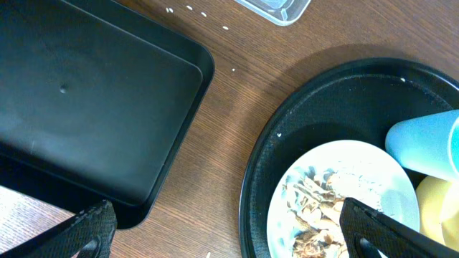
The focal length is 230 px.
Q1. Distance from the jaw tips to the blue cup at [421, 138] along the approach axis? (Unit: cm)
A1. 13.9 centimeters

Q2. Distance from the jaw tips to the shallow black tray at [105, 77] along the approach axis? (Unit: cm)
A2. 17.3 centimeters

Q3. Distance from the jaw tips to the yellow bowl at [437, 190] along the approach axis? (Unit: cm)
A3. 13.3 centimeters

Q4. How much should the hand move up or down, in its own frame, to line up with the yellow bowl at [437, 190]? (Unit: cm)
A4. 10.5 centimeters down

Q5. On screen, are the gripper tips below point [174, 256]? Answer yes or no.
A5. no

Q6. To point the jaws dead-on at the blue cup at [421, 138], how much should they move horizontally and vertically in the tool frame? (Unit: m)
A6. 0.198 meters right, then 0.041 meters down

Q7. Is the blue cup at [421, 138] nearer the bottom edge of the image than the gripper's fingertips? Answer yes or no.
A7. no

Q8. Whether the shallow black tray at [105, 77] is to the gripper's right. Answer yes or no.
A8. no

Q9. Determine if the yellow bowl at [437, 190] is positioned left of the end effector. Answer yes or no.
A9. no

